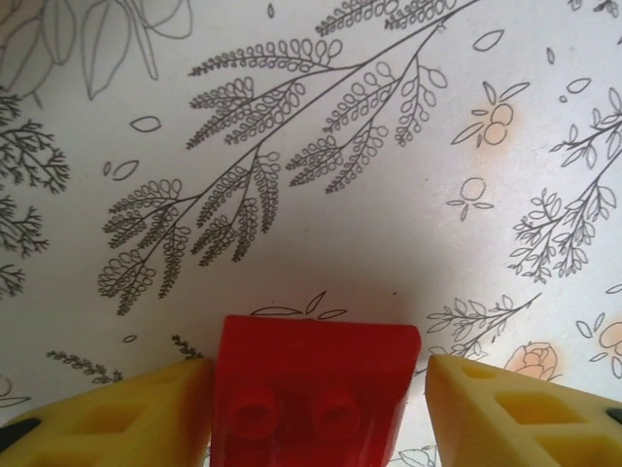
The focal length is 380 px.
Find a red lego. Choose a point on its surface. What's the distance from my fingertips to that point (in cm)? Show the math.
Where the fingertips would meet: pixel (321, 372), depth ≈ 9.4 cm
Red lego: pixel (311, 390), depth ≈ 7.5 cm
Ahead = object depth − fingertip depth = 7.5 − 9.4 = -1.9 cm
Right of the fingertips ≈ -0.2 cm
Down from the fingertips ≈ -0.3 cm
Distance = √(ahead² + right² + down²) = √((-1.9)² + (-0.2)² + (-0.3)²) = 1.9 cm
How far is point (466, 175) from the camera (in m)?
0.09
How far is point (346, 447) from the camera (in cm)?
8.1
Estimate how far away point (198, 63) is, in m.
0.07
